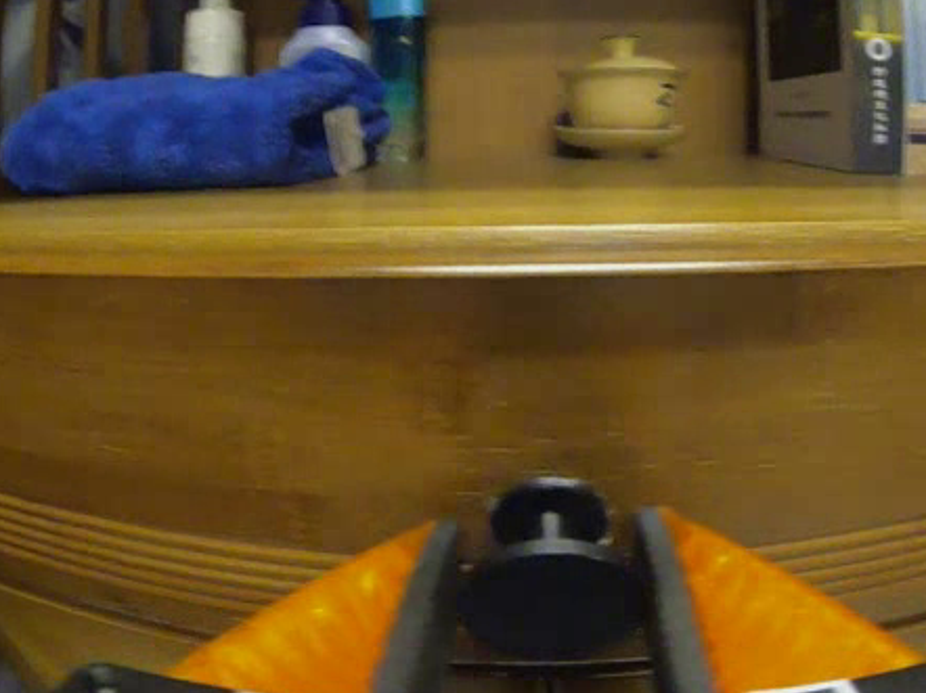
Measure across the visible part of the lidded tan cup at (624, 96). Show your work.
Real span ≈ 7.5 cm
Edge pixels: (562, 96), (677, 96)
Span in the image = 677 − 562 = 115 px
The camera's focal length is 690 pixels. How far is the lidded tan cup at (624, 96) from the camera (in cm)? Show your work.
Depth = focal length × real span / span in the image = 690 × 7.5 / 115 = 45.0 cm
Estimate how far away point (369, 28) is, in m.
0.450
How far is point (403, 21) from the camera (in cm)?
44.2
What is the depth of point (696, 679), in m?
0.077
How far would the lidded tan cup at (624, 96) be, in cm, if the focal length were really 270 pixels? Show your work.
Depth = focal length × real span / span in the image = 270 × 7.5 / 115 = 17.6 cm
